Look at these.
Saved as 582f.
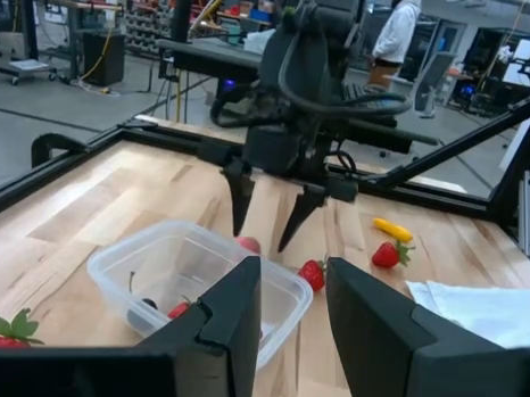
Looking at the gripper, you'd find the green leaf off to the left in this shot.
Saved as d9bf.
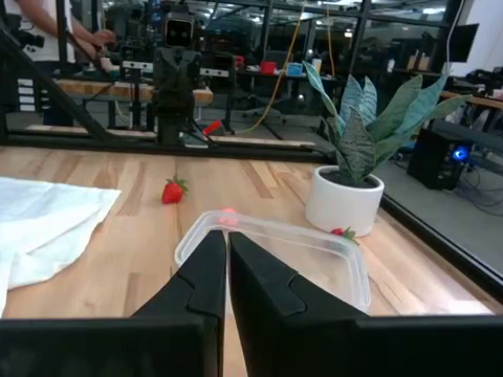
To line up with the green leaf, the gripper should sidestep right.
